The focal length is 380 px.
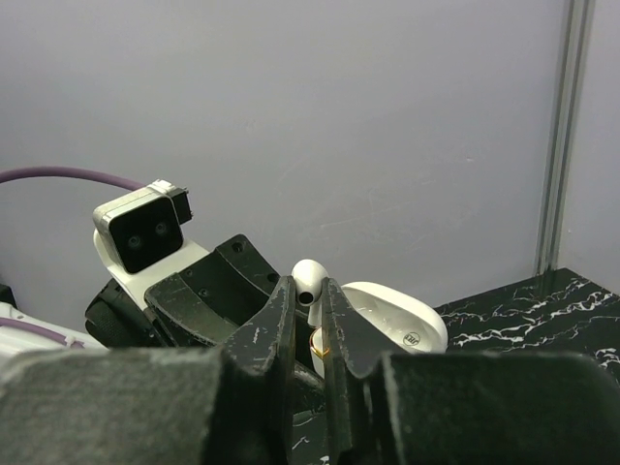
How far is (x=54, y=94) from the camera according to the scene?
0.515 metres

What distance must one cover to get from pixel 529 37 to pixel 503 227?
354mm

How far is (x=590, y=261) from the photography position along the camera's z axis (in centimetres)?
75.6

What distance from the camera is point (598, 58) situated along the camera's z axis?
63.7cm

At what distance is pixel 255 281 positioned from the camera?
0.227 metres

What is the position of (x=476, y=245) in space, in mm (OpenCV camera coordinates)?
(338, 19, 788)

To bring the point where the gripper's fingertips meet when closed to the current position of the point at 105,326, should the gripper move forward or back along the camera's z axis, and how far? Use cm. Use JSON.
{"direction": "forward", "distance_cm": 12.3}

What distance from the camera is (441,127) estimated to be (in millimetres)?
669

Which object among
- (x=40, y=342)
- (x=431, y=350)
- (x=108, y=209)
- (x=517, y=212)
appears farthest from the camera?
(x=517, y=212)

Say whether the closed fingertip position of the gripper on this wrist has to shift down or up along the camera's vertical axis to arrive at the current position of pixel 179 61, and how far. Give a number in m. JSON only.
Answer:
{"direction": "up", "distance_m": 0.269}

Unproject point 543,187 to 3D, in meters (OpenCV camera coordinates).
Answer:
(0.473, -0.101, 0.774)

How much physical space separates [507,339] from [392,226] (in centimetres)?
28.1

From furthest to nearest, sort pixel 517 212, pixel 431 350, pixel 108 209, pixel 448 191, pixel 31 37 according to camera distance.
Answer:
pixel 517 212 → pixel 448 191 → pixel 31 37 → pixel 108 209 → pixel 431 350

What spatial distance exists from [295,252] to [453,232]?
323mm

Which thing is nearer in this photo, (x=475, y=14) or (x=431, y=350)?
(x=431, y=350)

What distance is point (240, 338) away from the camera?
87 millimetres

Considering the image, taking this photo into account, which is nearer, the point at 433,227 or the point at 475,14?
the point at 475,14

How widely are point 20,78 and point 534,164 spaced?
86.6 cm

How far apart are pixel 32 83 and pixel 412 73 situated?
0.556 meters

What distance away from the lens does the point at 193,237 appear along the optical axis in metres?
0.638

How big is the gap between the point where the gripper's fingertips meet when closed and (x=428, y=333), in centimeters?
4.9

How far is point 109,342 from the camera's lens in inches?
10.69

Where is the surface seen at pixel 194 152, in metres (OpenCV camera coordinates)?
(-0.185, -0.130, 0.587)

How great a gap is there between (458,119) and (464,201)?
159 millimetres

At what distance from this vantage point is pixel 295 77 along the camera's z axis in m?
0.582

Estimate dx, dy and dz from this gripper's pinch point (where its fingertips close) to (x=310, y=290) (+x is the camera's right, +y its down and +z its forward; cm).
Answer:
(0.1, 0.0, -0.9)

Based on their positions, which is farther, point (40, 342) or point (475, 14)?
point (475, 14)
